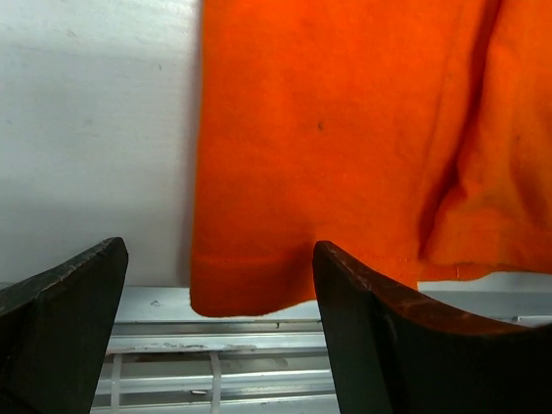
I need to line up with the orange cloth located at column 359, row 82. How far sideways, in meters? Right: 0.052 meters.
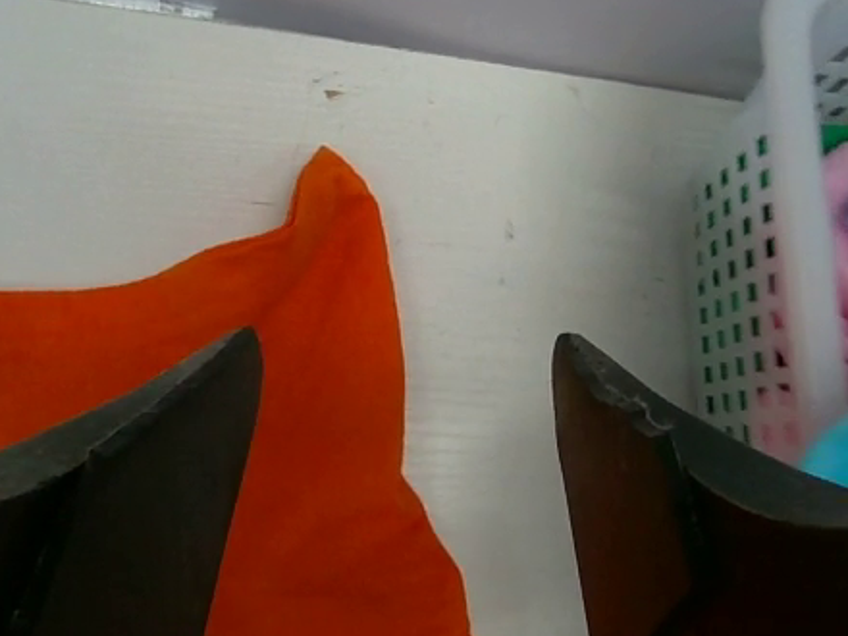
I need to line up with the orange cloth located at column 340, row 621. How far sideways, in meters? Left: 0.023 meters.
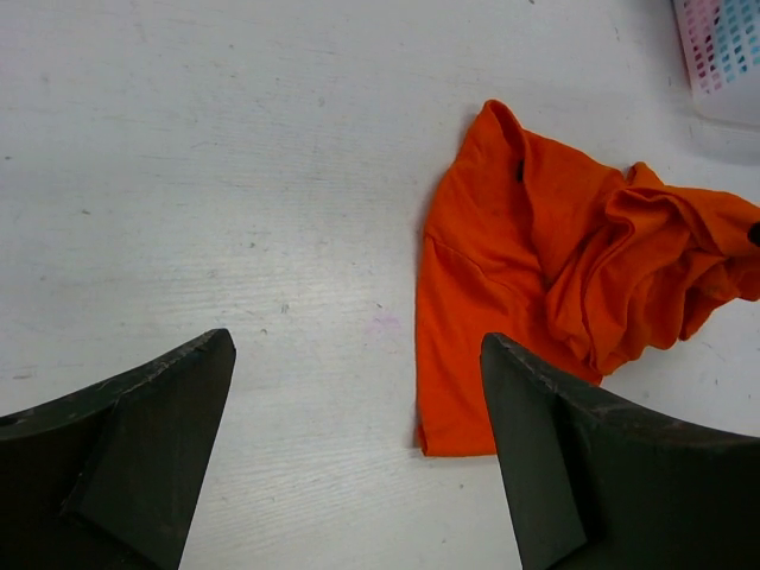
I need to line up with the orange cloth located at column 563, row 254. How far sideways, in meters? Right: 0.156 meters.
